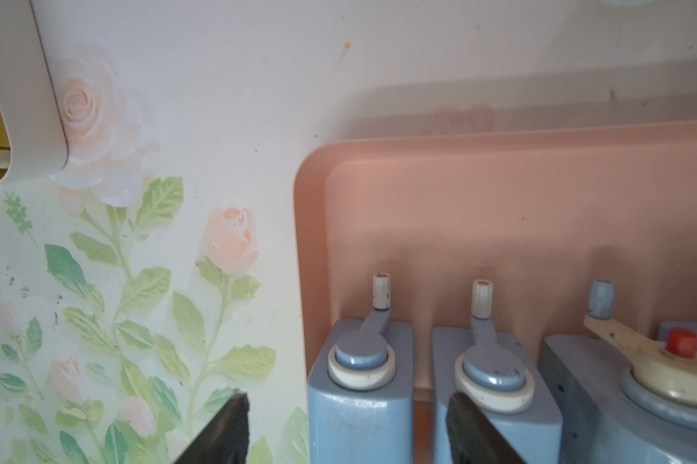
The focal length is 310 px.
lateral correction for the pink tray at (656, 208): Right
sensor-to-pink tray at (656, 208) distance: 17.6 centimetres
